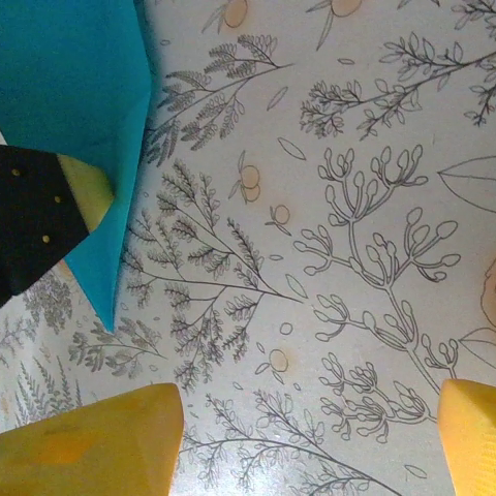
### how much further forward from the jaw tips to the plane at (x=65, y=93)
14.4 cm

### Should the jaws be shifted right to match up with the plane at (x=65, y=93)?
no

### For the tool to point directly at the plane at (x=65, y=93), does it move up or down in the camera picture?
up

